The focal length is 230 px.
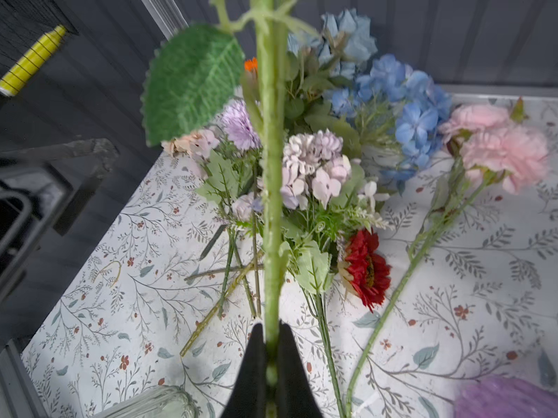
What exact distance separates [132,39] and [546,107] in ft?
2.471

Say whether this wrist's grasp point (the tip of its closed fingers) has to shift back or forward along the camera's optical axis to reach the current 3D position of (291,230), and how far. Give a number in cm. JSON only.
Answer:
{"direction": "forward", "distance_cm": 16.6}

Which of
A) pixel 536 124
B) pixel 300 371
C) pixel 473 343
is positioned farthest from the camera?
pixel 536 124

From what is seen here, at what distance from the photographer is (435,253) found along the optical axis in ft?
0.972

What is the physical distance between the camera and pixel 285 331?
8.7 cm

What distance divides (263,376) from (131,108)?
655mm

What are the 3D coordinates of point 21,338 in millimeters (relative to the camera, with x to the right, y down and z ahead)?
(-548, 259, 488)

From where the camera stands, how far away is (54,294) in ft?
1.712

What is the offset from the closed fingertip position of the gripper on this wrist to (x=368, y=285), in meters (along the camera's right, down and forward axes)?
(0.100, 0.030, 0.165)

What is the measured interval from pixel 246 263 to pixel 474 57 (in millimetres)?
465

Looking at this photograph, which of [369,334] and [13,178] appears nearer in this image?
[13,178]

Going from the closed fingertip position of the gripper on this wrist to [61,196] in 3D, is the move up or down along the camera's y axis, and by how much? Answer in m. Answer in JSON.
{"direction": "up", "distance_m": 0.053}

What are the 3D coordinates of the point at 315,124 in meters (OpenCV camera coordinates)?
(0.061, -0.134, 0.394)

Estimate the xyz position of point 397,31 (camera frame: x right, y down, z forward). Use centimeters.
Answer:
(19.2, -27.1, 38.0)

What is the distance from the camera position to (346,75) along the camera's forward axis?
0.359m

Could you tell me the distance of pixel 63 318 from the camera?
1.479 feet

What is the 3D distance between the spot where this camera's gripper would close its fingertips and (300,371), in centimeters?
2.7

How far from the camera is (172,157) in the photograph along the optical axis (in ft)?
1.824

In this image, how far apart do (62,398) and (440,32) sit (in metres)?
0.809

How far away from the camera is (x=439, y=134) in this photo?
0.330 metres

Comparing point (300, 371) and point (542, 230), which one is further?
point (542, 230)

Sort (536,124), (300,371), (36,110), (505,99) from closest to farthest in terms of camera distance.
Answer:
(300,371) → (536,124) → (505,99) → (36,110)

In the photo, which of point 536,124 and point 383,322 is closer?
point 383,322

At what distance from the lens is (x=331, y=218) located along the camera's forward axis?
0.851ft

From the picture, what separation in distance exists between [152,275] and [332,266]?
1.088 ft

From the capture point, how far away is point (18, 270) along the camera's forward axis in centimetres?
9.4

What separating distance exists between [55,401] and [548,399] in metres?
0.637
